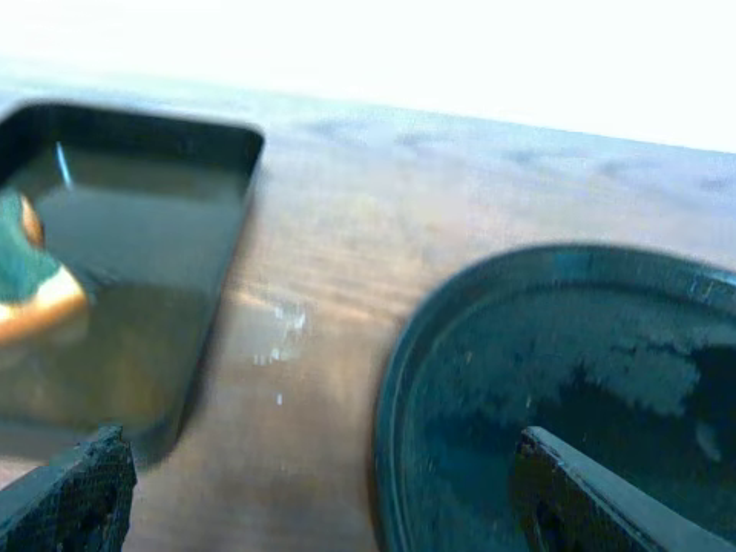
Operator: What's the depth of the tray near <132, 177> in this frame?
Options: 8 centimetres | 18 centimetres | 38 centimetres
Robot: 38 centimetres
Operator: Find the left/right offset of the tray near <132, 177> relative to the tips of the gripper.
Options: right 15 centimetres | left 15 centimetres
Robot: left 15 centimetres
